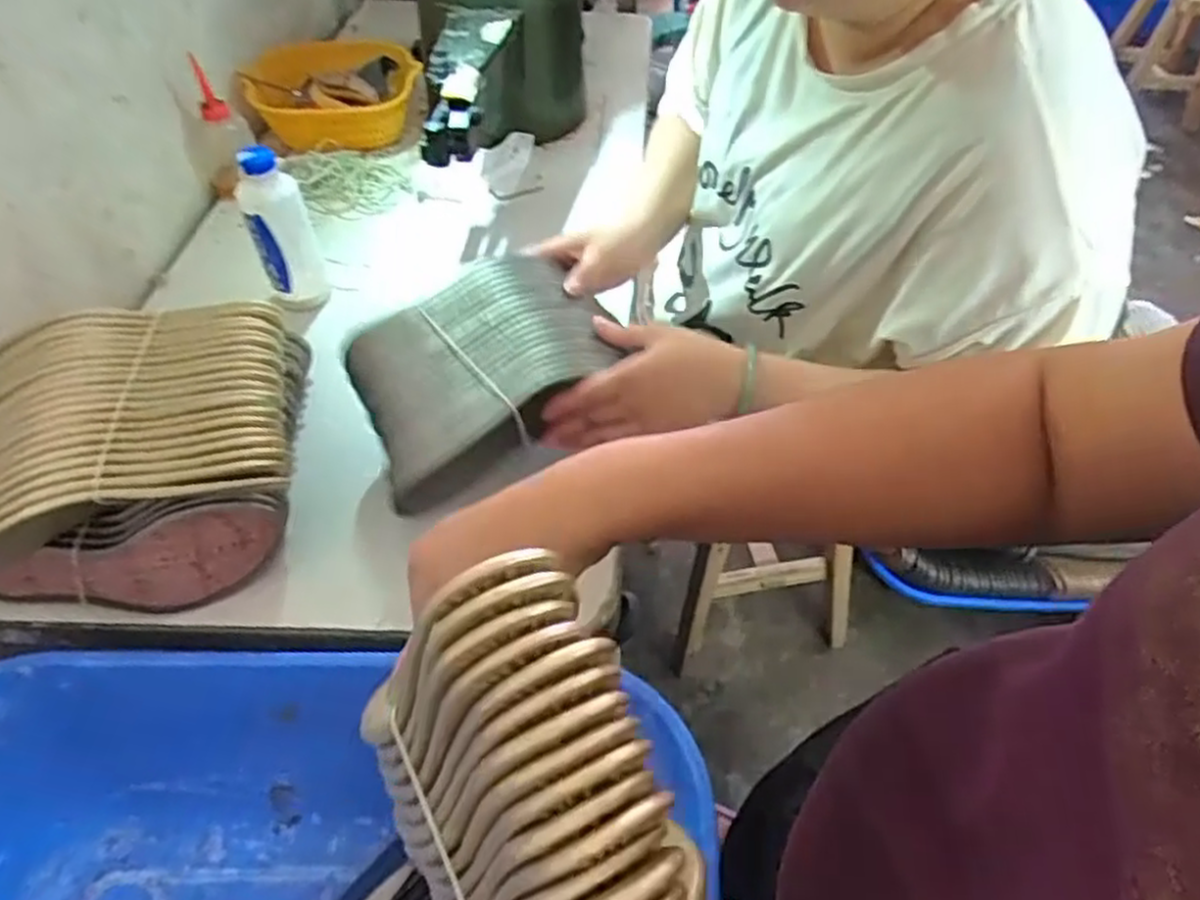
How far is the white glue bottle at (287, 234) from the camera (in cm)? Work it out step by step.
Edge pixels: (256, 143), (312, 305)
Real size ≈ 17.3 cm
Apparent size = √((312 − 256)² + (305 − 143)²) = 171 px
Focal length ≈ 770 px
Depth = focal length × real size ÷ apparent size = 770 × 17.3 ÷ 171 = 77.9 cm
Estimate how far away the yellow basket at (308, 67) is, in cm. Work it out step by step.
Edge pixels: (237, 77), (423, 74)
Real size ≈ 25.4 cm
Apparent size = √((423 − 237)² + (77 − 74)²) = 186 px
Depth = focal length × real size ÷ apparent size = 770 × 25.4 ÷ 186 = 105.2 cm
